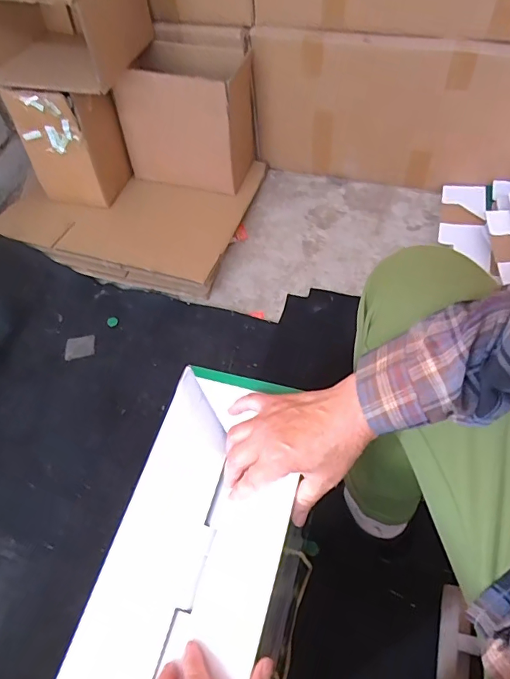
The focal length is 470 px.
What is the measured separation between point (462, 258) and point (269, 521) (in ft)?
0.988

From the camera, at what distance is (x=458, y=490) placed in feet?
1.332

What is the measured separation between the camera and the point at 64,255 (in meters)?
0.974

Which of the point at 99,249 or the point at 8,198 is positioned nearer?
the point at 99,249

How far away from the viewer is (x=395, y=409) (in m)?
0.361

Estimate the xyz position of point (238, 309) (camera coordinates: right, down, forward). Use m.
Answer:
(-0.033, -0.062, 0.966)

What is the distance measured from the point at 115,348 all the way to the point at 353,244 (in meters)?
0.560

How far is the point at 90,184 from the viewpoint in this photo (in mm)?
1017

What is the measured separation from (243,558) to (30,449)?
0.543 meters

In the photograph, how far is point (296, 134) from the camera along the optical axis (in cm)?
107.7

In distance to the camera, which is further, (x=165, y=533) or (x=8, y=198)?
(x=8, y=198)

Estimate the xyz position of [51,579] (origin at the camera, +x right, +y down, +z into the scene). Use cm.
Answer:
(-30.8, 36.4, 70.7)

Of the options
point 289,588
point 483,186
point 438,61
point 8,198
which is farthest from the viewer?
point 8,198

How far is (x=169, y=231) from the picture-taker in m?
1.002

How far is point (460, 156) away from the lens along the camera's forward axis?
3.292ft

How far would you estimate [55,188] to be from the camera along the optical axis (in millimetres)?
1045

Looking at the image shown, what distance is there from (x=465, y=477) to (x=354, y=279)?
24.86 inches

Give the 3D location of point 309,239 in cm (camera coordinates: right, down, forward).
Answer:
(12.2, -22.4, 104.1)

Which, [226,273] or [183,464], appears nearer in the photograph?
[183,464]

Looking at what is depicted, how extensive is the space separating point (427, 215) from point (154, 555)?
0.930 metres

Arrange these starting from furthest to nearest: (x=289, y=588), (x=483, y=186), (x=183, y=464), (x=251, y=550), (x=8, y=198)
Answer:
1. (x=8, y=198)
2. (x=483, y=186)
3. (x=289, y=588)
4. (x=183, y=464)
5. (x=251, y=550)

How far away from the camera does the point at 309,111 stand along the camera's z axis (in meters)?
1.004

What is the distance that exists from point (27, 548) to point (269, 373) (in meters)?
0.480
